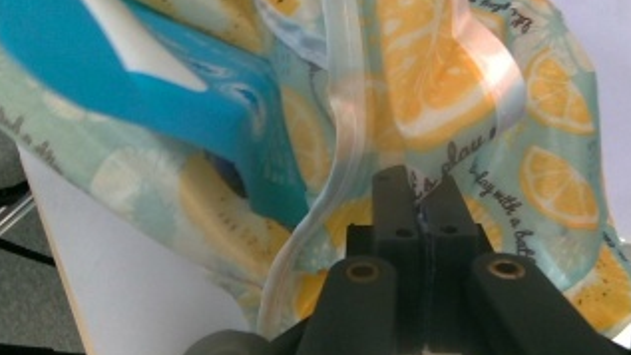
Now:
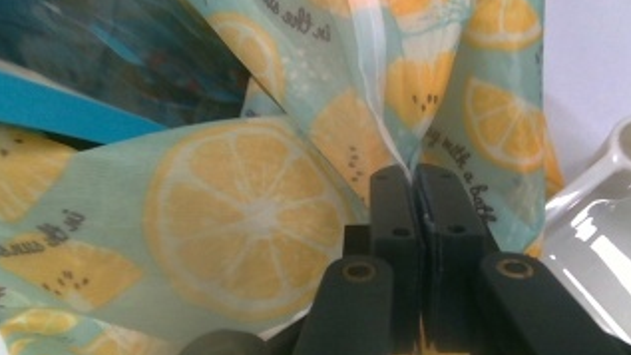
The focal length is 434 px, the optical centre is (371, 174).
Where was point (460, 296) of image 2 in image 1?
on the gripper
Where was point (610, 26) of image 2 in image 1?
hidden
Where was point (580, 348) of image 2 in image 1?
on the gripper
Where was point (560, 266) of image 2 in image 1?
hidden
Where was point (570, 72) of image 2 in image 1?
hidden
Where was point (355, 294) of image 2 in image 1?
on the gripper
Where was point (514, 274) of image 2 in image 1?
on the gripper
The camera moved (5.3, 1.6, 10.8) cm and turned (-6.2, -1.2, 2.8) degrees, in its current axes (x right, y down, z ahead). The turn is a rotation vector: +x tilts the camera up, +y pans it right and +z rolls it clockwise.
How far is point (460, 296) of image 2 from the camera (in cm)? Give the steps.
Match in image 1: it moves with the camera, so can't triangulate
Estimated depth ≈ 7.8 cm
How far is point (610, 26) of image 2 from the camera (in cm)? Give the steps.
Match in image 1: hidden, so can't triangulate
Estimated depth ≈ 16.1 cm
